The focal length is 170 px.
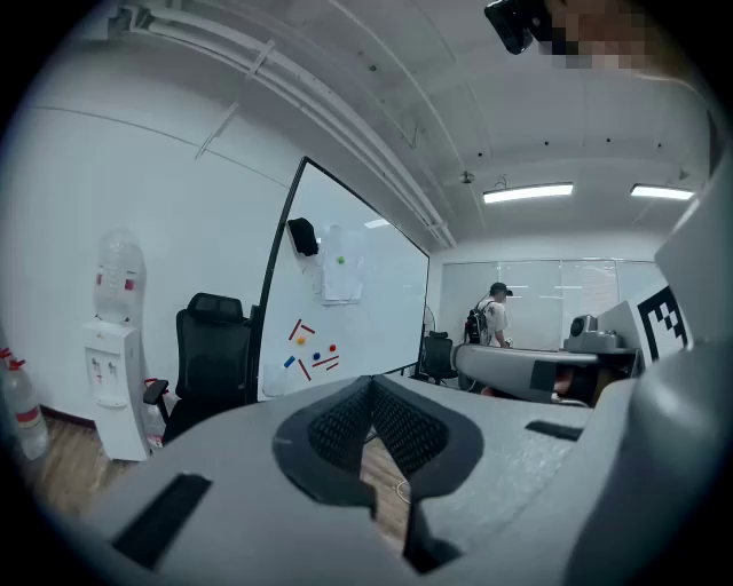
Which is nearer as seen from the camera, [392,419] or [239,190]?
[392,419]

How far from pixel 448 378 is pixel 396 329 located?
1921mm

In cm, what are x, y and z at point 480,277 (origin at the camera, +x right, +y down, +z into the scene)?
(217.2, -25.4, 297.3)

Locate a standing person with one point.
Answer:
(493, 311)

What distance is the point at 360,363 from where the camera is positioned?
31.47 inches

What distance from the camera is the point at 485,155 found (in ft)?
6.63

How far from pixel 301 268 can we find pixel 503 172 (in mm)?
3368

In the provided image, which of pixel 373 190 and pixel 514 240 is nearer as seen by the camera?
pixel 373 190

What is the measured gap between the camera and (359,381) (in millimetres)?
98

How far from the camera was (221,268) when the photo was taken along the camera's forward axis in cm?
102.3

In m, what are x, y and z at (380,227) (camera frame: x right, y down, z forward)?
(0.074, -0.348, 0.910)

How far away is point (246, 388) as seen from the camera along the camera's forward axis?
16.60 inches

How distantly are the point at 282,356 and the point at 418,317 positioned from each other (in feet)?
3.35

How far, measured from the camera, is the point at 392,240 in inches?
39.22

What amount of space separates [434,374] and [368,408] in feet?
9.09

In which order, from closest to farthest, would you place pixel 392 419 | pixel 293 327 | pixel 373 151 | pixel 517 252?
pixel 392 419 < pixel 293 327 < pixel 373 151 < pixel 517 252

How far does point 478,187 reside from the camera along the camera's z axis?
248.5 centimetres

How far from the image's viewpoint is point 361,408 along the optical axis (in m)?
0.09
